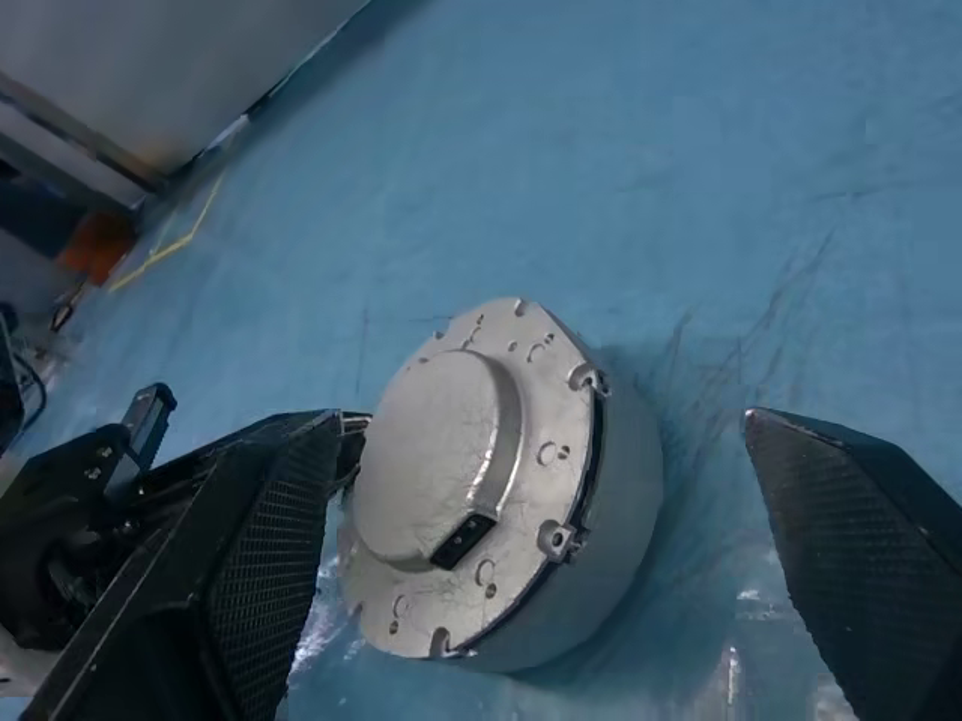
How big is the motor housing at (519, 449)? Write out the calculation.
Physical size: about 8.8 cm
Edges: (453, 658), (560, 320)
Size in the image = sqrt((560 - 453)^2 + (658 - 320)^2) = 355 px
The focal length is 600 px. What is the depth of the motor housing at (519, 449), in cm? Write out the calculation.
Depth = focal length * physical size / size in the image = 600 * 8.8 / 355 = 14.9 cm
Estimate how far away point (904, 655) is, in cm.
6.4
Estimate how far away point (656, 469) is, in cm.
16.1
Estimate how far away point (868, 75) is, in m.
0.180
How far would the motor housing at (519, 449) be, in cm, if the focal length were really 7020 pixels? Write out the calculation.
Depth = focal length * physical size / size in the image = 7020 * 8.8 / 355 = 174.0 cm
